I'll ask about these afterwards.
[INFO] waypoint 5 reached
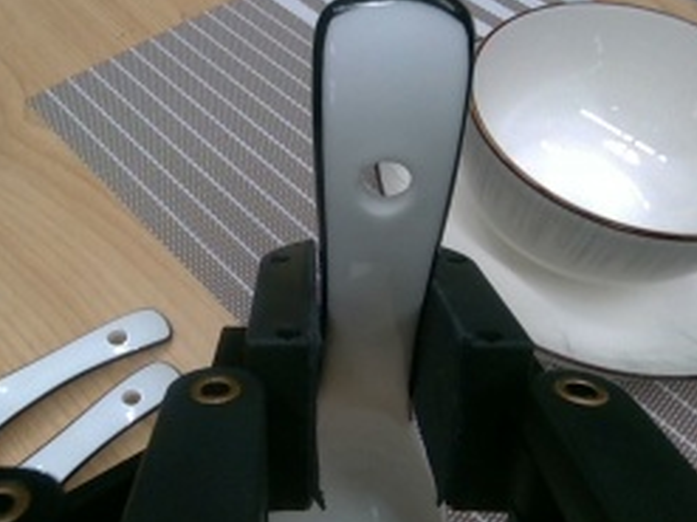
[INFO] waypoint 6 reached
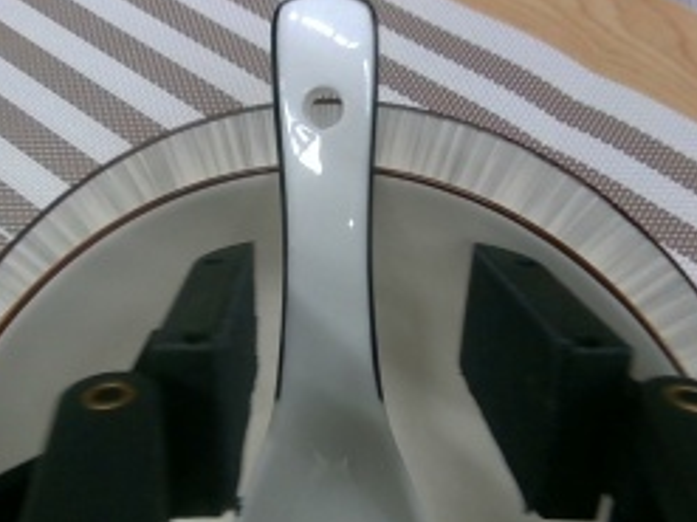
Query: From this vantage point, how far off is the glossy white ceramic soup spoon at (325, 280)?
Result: Roughly 97 mm.
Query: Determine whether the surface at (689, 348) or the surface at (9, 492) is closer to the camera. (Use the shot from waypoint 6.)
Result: Looks like the surface at (9, 492).
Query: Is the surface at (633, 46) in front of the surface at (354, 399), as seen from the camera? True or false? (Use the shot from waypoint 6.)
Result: False
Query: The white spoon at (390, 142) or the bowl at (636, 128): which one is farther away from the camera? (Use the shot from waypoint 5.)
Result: The bowl is the more distant one.
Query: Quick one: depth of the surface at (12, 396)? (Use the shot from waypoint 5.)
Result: Roughly 202 mm.
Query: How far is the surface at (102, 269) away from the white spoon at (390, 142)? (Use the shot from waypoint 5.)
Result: Straight line: 197 mm.
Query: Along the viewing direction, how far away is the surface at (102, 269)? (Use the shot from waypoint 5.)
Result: Depth: 246 mm.
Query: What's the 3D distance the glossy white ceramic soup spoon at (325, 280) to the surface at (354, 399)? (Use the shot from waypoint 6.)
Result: Roughly 19 mm.
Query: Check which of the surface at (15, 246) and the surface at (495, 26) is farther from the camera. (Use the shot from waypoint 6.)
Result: The farther one is the surface at (495, 26).
